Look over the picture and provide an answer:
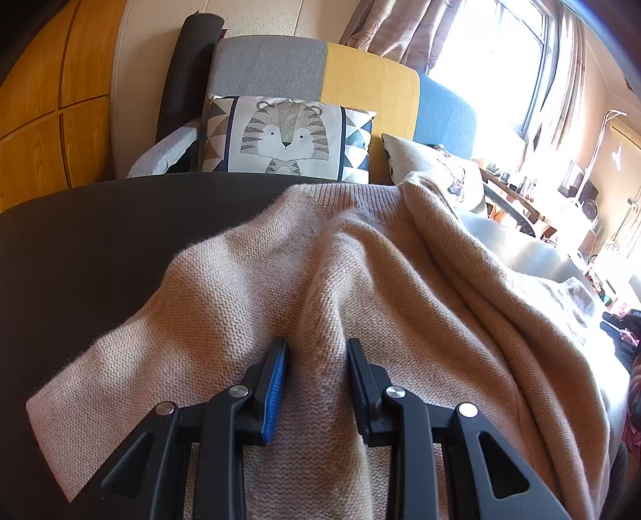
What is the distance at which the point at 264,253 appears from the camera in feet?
0.511

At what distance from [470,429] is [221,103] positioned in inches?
31.41

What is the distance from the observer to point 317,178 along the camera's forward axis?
0.326m

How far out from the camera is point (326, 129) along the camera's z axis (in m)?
0.612

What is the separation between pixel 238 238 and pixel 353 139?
644 millimetres

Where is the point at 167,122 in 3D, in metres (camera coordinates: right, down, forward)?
(-0.518, -0.544, 0.604)

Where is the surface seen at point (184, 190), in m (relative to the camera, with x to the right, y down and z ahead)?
(-0.152, -0.101, 0.239)

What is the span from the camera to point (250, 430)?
65 millimetres

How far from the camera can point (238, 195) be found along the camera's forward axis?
9.78 inches

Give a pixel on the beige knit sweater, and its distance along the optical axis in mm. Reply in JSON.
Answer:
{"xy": [400, 303], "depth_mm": 151}

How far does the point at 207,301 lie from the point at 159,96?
1.140 m

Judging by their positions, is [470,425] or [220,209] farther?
[220,209]

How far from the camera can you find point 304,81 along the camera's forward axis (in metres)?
0.601

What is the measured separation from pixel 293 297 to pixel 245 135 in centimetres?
60.8

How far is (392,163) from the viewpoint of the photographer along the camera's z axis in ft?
2.404

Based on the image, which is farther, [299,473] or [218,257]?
[218,257]

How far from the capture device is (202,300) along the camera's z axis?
116 millimetres

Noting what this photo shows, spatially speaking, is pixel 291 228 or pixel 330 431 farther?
pixel 291 228
